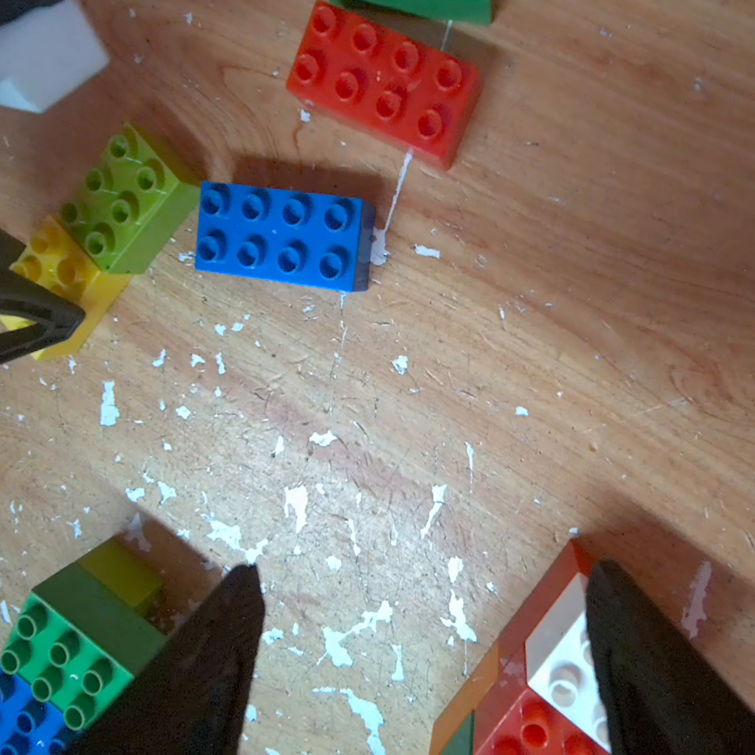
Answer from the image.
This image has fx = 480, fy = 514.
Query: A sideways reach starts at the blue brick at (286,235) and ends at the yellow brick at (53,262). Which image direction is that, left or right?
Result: Left
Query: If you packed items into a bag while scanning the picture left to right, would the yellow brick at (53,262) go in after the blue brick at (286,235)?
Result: No
